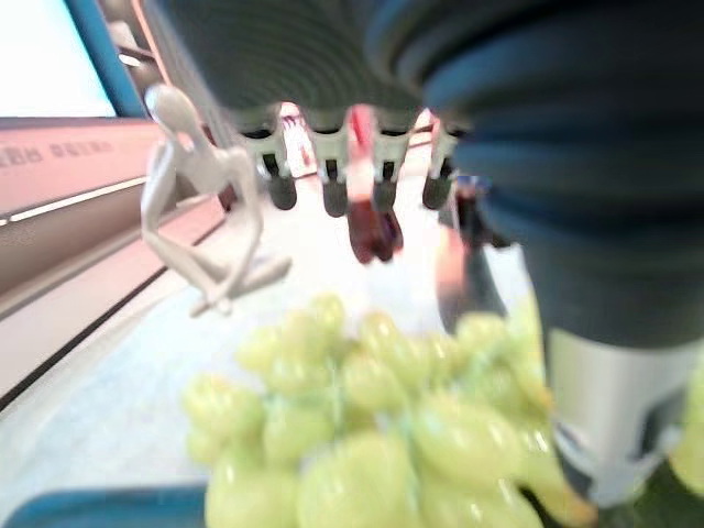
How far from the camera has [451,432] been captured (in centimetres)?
10.2

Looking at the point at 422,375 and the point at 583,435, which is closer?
the point at 583,435

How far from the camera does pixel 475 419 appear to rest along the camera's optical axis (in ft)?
0.337

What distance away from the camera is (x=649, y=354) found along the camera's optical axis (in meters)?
0.061

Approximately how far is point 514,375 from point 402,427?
0.050 m

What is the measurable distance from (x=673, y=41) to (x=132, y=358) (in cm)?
37.2

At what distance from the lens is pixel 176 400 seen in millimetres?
250

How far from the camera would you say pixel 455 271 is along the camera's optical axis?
32.9cm

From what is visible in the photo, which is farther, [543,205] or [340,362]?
[340,362]

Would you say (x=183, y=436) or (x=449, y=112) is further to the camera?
(x=183, y=436)

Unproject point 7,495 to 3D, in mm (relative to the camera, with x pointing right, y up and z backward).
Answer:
(-216, -129, -207)

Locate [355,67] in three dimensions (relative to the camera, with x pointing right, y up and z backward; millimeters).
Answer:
(0, 46, -72)

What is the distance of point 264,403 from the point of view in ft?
0.428

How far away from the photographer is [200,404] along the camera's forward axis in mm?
123

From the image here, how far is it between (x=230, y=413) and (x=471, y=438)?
3.17 inches

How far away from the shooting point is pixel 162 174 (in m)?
0.323

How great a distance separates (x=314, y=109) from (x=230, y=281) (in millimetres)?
307

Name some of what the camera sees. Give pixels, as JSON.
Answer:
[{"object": "grapes", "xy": [374, 441]}, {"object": "white figurine", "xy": [204, 198]}]
